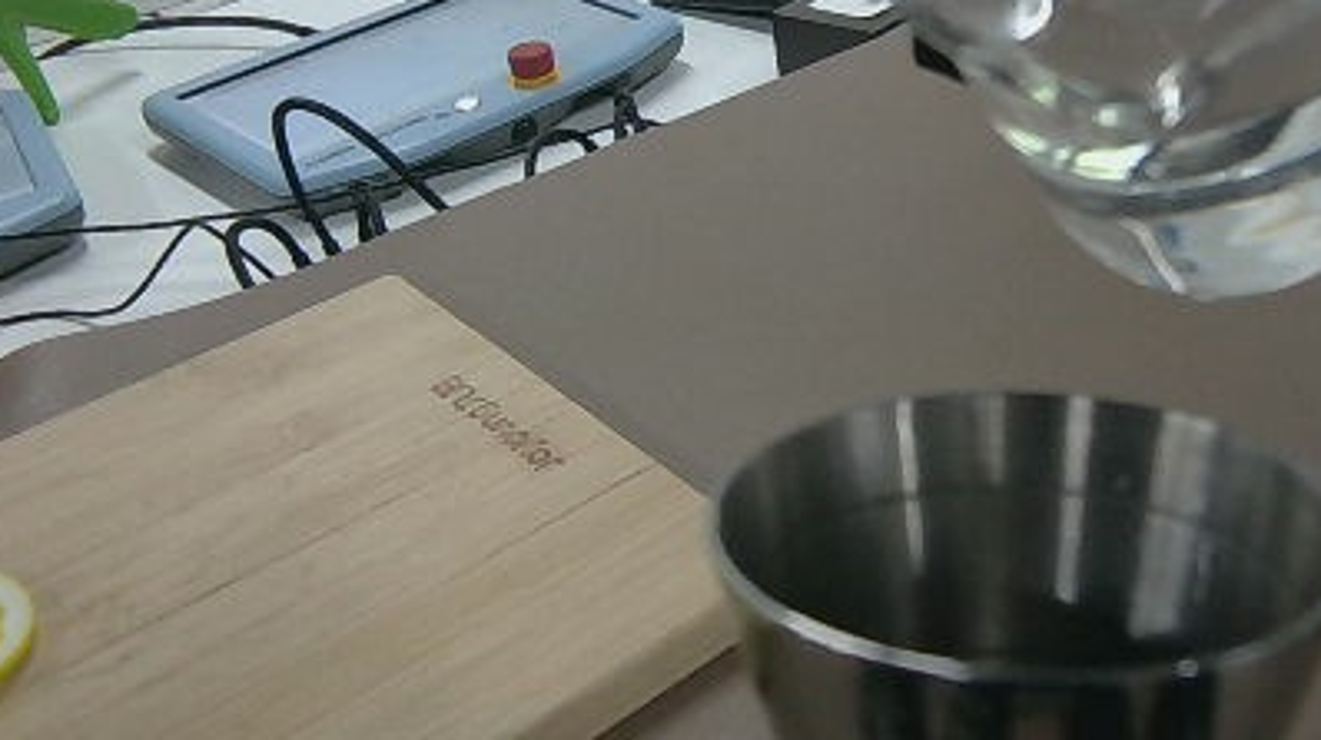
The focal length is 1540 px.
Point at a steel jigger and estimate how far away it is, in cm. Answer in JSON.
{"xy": [1033, 638], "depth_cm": 13.3}
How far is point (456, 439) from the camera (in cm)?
47.8
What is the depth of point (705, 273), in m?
0.591
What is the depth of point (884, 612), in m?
0.129
